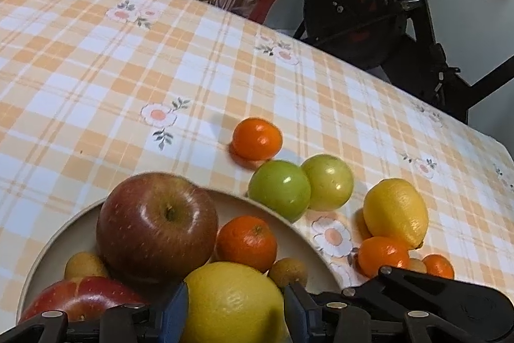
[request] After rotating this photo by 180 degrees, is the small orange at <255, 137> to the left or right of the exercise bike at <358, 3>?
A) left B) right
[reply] B)
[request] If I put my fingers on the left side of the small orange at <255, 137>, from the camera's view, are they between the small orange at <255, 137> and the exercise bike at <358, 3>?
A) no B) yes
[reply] A)
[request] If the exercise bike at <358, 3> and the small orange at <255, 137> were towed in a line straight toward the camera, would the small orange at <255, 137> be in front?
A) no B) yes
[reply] B)
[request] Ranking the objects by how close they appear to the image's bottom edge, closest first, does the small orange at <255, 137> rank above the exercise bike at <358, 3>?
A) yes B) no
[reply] A)
